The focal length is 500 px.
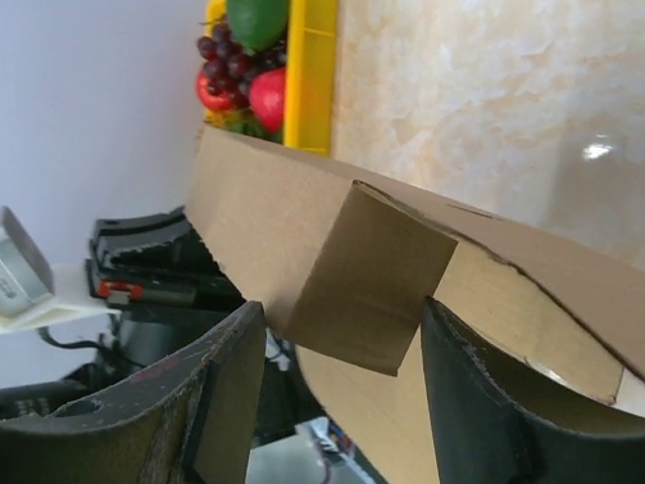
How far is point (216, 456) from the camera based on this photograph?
0.300 feet

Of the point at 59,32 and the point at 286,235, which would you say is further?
the point at 59,32

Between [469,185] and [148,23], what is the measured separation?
0.512m

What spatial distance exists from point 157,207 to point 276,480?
44.6 centimetres

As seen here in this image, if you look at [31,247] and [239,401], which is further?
[31,247]

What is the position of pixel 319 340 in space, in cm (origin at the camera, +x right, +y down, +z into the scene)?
(-0.1, 2.9, 15.0)

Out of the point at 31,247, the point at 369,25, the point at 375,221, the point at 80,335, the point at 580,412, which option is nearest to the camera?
the point at 580,412

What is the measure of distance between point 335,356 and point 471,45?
337 millimetres

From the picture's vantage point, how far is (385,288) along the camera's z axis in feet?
0.491

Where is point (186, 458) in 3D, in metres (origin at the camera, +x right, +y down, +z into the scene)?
(-0.020, 0.032, 0.075)

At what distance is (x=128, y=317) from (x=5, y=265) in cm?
5.9

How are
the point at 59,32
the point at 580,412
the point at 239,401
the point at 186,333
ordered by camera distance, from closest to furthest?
1. the point at 580,412
2. the point at 239,401
3. the point at 186,333
4. the point at 59,32

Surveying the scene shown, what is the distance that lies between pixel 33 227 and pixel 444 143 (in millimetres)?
544

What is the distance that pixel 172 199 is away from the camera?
763 millimetres

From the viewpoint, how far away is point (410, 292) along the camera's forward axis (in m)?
0.152

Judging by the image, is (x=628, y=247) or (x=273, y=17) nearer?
(x=628, y=247)

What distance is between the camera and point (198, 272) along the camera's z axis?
0.283 m

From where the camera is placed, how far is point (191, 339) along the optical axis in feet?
0.946

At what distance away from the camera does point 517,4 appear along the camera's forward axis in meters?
0.363

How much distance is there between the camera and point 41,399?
26.5cm

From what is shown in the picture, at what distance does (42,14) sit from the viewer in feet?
2.044

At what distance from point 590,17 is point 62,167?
63.0 cm

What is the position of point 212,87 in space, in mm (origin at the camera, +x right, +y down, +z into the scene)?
(-130, -182, 604)
